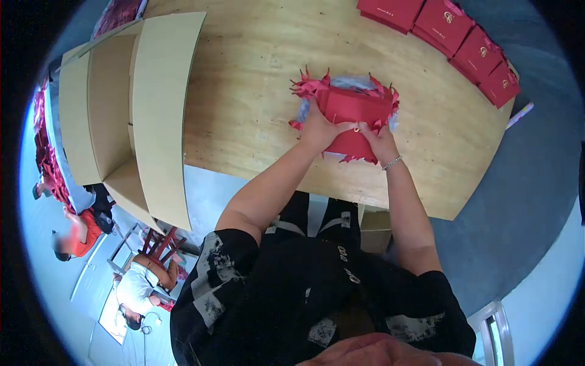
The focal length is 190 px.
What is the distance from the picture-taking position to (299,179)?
1.232 ft

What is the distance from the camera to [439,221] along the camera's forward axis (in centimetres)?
79.2

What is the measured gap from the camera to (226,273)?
0.186 meters

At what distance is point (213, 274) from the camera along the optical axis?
18.1cm

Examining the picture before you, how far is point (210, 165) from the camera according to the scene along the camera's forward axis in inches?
24.77

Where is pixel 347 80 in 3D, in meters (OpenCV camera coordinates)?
(0.099, -0.262, 0.421)

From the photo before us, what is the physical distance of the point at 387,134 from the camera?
0.403m

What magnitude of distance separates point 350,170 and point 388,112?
0.274 m

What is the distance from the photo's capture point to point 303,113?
0.479 m

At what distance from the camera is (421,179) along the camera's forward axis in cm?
61.2

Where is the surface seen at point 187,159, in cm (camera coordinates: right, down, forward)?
(-46.9, -9.3, 61.7)

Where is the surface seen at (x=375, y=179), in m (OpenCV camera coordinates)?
(0.234, -0.012, 0.631)

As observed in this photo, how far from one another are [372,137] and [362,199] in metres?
0.335

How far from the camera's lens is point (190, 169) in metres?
1.238

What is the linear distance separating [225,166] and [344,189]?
1.435 feet

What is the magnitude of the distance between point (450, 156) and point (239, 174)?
0.786 metres
